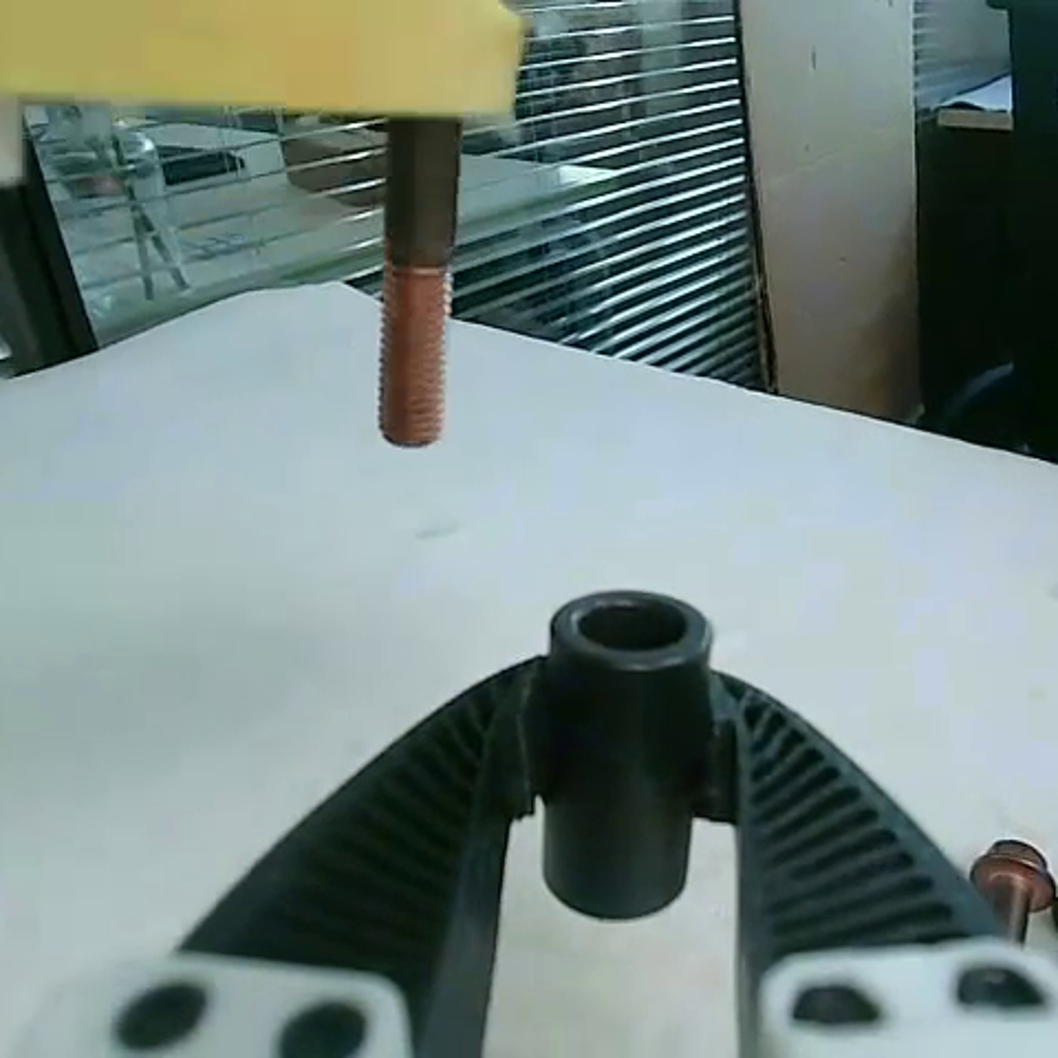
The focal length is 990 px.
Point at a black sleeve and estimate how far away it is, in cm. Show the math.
Pixel: (622, 752)
Edge pixels: (593, 915), (640, 594)
Apparent size = √((640 − 593)² + (915 − 594)²) = 324 px
True size ≈ 4.2 cm
Depth = focal length × true size ÷ apparent size = 990 × 4.2 ÷ 324 = 12.8 cm
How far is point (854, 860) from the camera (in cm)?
9.4
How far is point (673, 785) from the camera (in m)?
0.123
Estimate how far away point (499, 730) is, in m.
0.115
